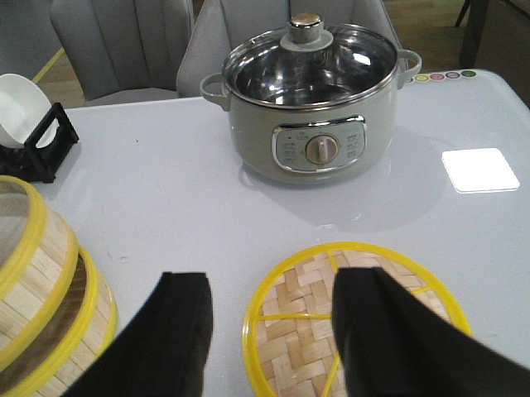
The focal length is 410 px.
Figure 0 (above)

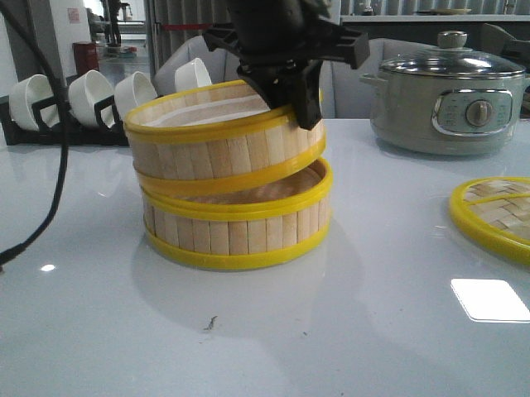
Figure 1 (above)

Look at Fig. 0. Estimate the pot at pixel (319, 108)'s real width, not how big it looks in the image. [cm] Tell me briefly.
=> About 25.3 centimetres.
